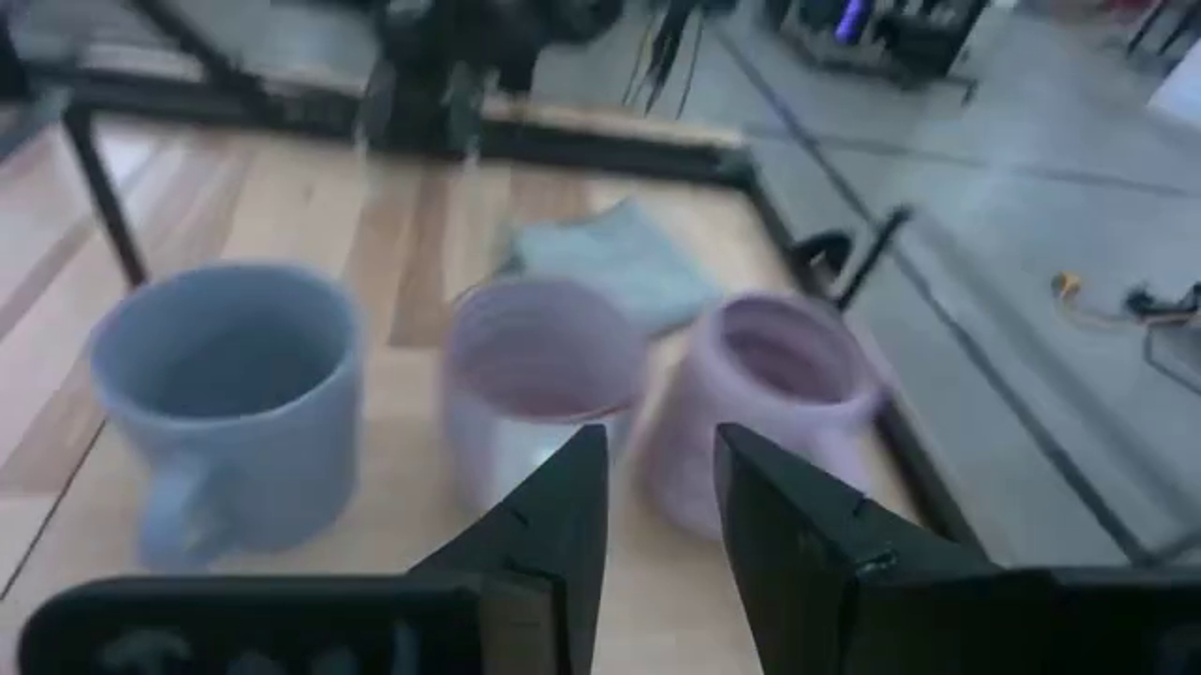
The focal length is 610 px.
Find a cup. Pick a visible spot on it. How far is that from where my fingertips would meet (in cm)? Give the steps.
Where the fingertips would meet: at (661, 445), depth ≈ 10.9 cm
Cup: at (228, 355), depth ≈ 25.0 cm
Ahead = object depth - fingertip depth = 25.0 - 10.9 = 14.1 cm
Right of the fingertips ≈ -16.5 cm
Down from the fingertips ≈ -1.3 cm
Total distance = √(ahead² + right² + down²) = √(14.1² + (-16.5)² + (-1.3)²) = 21.7 cm
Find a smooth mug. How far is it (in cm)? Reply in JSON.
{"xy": [781, 347], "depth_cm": 29.1}
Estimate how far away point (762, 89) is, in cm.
340.2
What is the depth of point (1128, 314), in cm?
242.9
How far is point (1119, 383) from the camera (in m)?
2.07
